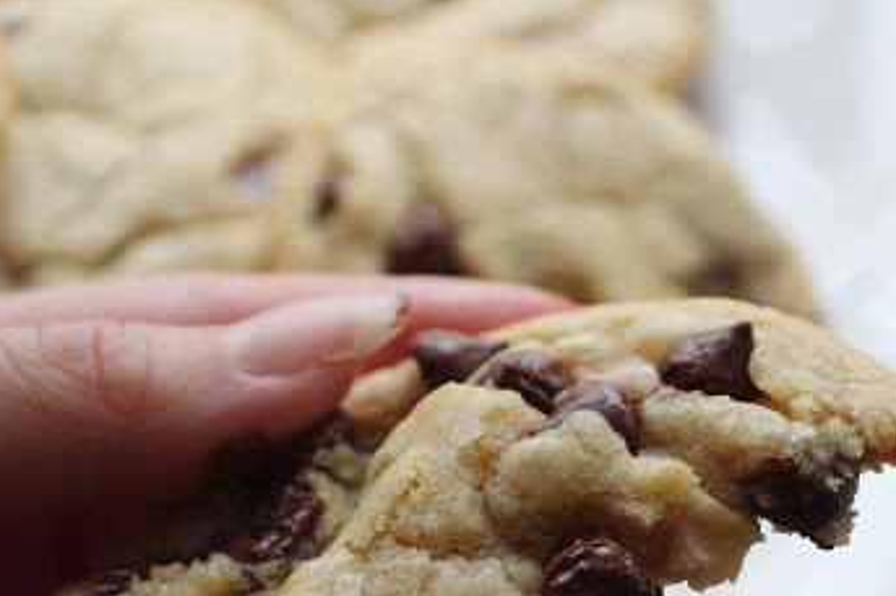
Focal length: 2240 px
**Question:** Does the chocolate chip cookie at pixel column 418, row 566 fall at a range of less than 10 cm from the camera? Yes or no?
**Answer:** no

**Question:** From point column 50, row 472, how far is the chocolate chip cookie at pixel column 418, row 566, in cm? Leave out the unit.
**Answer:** 4.1

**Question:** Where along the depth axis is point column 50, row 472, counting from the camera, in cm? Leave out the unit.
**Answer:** 18.8

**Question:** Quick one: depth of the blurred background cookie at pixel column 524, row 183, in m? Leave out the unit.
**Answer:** 0.267

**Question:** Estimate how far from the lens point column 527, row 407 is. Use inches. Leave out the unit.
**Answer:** 6.6

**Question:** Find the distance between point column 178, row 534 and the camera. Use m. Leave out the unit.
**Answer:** 0.180

